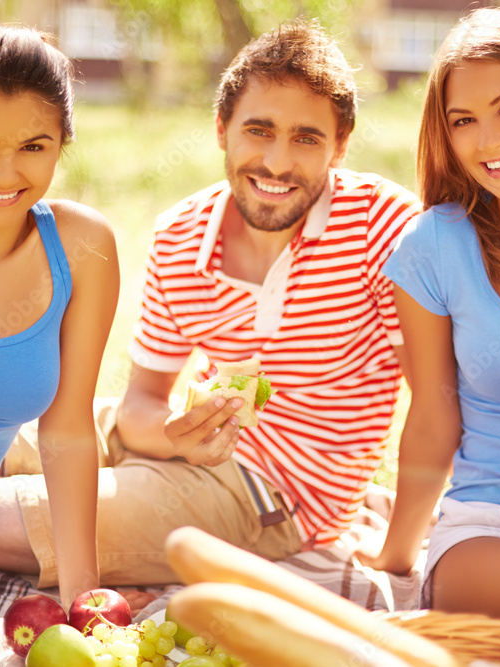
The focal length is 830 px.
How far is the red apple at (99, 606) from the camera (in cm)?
253.7
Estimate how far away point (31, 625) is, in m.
2.54
